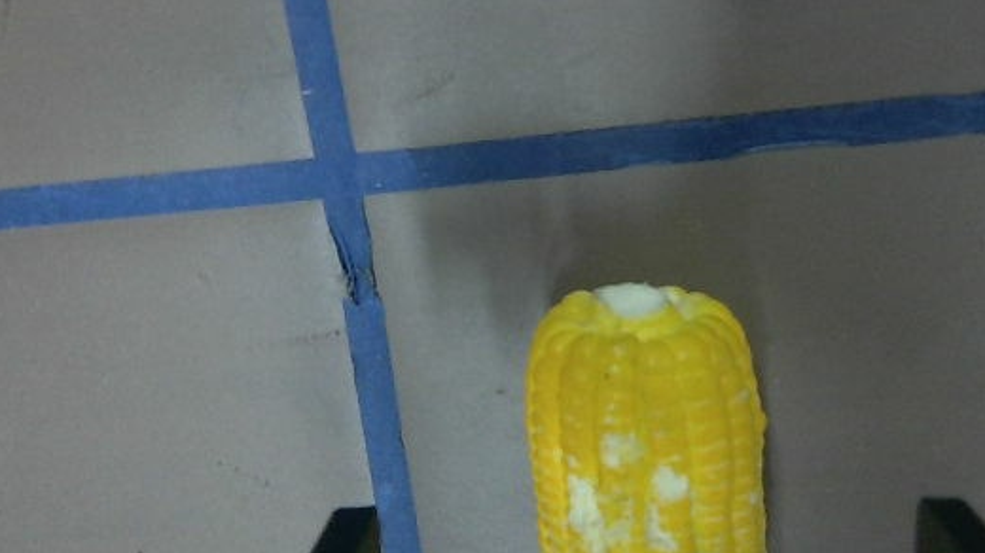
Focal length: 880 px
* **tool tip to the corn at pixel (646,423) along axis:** 1.1 cm
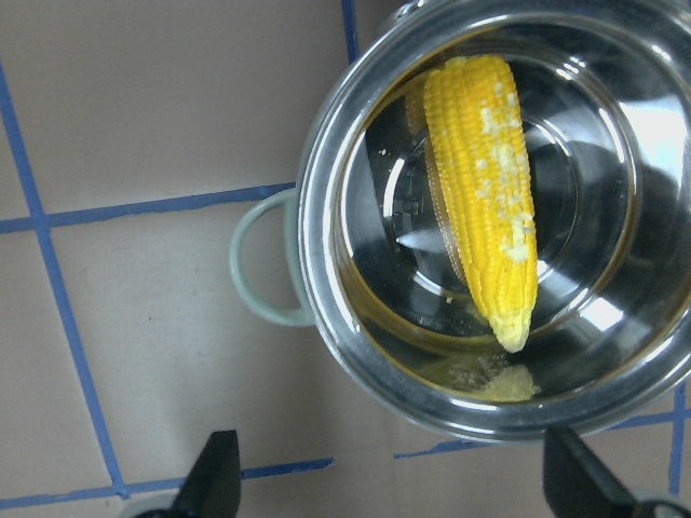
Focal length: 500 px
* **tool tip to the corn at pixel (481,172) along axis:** 12.0 cm
